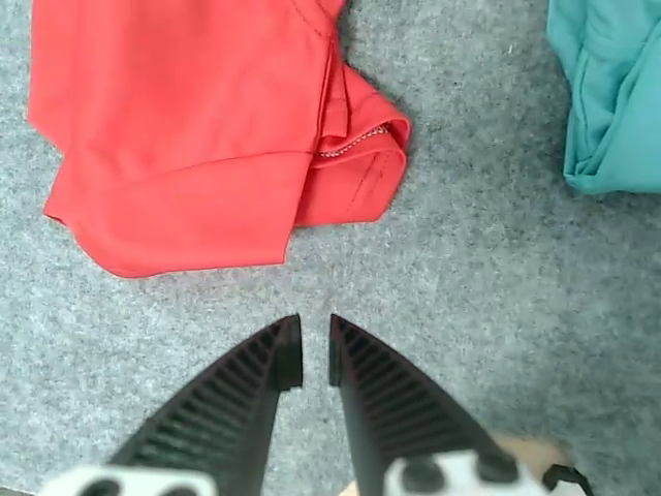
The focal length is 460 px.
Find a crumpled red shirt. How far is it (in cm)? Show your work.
Pixel: (197, 135)
Edge pixels: (48, 138), (408, 138)
Span in the image = 408 - 48 = 360 px
Actual span ≈ 19.6 cm
Distance from the camera = focal length · actual span / span in the image = 460 · 19.6 / 360 = 25.0 cm
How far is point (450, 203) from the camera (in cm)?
23.3
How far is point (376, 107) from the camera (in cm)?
21.8
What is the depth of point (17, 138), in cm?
26.8
